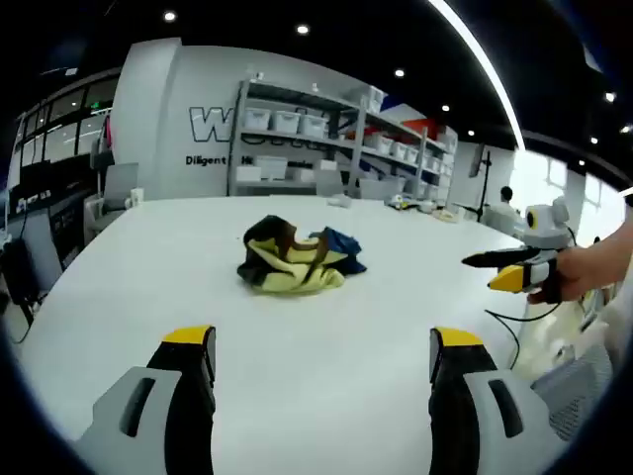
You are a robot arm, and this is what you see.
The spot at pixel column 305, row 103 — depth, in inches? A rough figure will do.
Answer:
about 97in
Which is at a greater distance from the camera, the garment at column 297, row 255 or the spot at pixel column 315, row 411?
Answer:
the garment at column 297, row 255
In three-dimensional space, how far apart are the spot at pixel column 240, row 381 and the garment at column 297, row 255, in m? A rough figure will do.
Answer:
about 0.23m
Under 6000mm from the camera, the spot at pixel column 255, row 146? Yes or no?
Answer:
yes
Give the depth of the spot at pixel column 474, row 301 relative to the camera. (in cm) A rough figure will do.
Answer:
about 36cm
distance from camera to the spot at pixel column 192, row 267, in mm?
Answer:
about 356mm
